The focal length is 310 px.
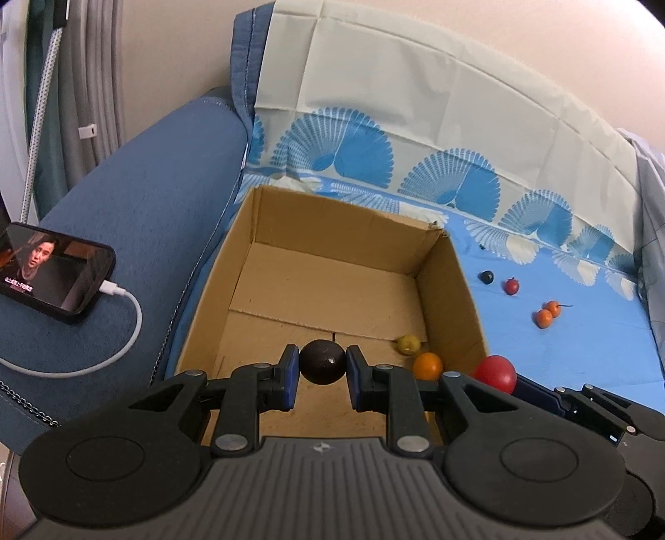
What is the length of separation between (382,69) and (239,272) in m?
0.482

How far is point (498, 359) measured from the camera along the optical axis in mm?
170

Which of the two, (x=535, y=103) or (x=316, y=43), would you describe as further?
(x=535, y=103)

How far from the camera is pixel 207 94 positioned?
590 millimetres

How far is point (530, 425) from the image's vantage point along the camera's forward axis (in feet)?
0.189

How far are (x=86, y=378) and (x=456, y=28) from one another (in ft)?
3.041

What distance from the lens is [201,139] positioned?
43.0 cm

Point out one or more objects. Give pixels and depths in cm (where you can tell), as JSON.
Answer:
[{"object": "yellow-green fruit", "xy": [407, 343], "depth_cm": 36.6}, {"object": "dark brown round fruit", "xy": [323, 362], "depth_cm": 13.1}, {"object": "open cardboard box", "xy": [332, 224], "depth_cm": 42.5}, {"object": "phone", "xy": [53, 271]}, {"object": "orange fruit", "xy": [428, 366], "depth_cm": 33.5}]

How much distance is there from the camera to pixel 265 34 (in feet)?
1.532

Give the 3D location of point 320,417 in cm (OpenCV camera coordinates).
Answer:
(-0.4, 14.5, 30.0)

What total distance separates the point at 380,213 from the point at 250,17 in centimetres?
48.3

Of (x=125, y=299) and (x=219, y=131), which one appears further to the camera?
(x=219, y=131)

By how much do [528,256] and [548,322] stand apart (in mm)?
227

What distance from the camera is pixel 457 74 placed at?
1.648ft

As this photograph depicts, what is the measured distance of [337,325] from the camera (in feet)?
1.267

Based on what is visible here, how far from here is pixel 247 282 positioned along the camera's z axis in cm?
39.6

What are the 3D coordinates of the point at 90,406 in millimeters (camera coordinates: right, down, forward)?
(-173, 95, 165)

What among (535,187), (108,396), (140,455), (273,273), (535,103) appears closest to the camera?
(140,455)
